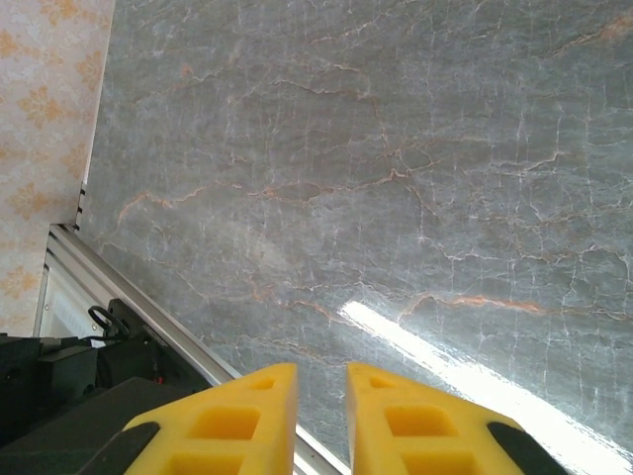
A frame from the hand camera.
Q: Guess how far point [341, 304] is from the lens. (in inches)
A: about 12.7 in
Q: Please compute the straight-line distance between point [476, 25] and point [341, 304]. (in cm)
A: about 22.6 cm
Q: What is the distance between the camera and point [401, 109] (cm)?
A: about 28.7 cm
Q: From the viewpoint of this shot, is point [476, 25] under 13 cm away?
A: no
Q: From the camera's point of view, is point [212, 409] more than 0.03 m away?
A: yes
